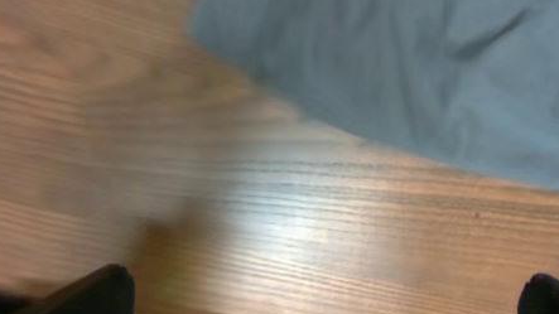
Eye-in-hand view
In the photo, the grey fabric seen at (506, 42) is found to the right of the gripper.
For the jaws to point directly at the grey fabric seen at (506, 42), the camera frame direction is up.
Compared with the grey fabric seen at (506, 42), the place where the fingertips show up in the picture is lower.
